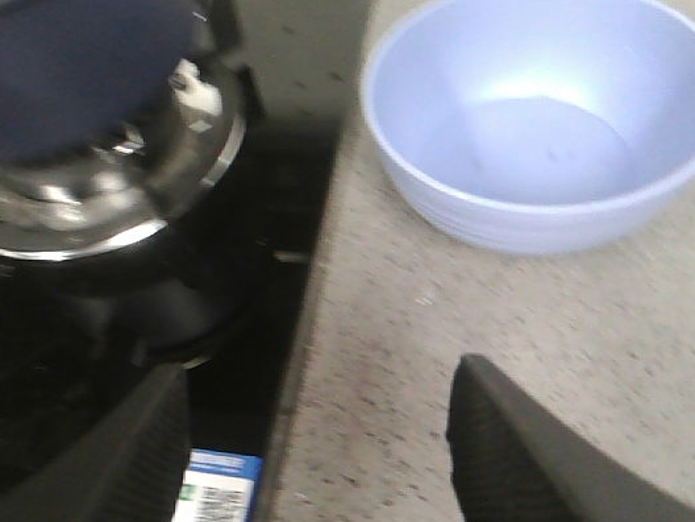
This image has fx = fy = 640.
the surface at [154, 150] observed depth: 34.7 cm
less depth (the surface at [237, 253] vs the surface at [19, 50]): The surface at [19, 50]
distance camera to the surface at [145, 169]: 33.2 cm
the surface at [438, 356] farther than the surface at [134, 435] by: 20.2 cm
the surface at [229, 197] camera distance: 35.0 cm
